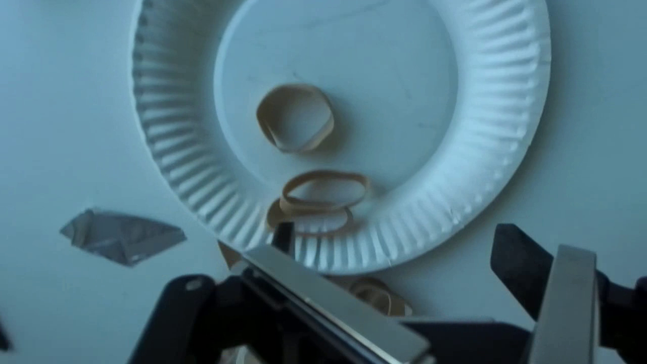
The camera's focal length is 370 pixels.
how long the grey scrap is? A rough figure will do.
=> 7 centimetres.
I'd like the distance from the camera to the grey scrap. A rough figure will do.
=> 24 centimetres.
